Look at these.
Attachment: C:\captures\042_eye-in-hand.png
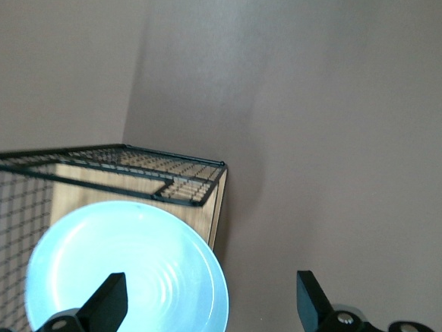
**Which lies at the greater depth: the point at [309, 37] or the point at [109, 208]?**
the point at [309, 37]

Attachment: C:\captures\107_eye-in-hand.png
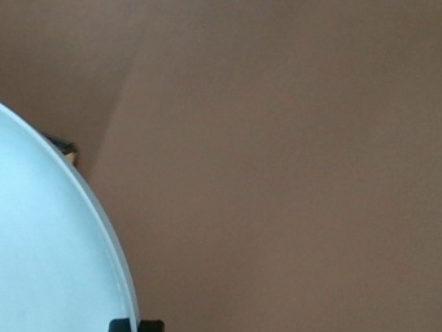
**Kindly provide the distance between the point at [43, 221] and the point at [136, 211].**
16.0 in

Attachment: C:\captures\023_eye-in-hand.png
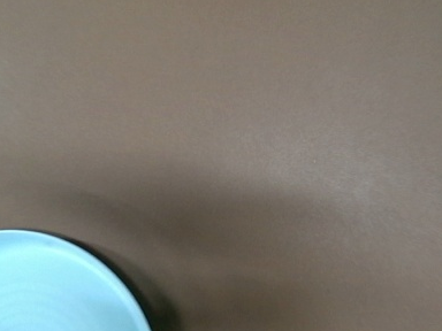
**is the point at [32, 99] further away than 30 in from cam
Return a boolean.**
false

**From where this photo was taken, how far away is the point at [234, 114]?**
11.0 in

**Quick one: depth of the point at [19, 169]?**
11.7 in

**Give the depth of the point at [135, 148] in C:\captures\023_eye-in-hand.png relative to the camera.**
11.3 in

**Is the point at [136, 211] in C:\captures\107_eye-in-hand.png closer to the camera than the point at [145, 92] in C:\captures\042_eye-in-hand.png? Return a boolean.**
false

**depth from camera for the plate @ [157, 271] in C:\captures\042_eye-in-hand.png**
10.4 in

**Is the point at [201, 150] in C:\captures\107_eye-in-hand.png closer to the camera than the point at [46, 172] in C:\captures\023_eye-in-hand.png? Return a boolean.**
false

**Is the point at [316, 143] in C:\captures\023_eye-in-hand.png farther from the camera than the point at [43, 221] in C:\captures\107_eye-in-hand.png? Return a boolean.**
true

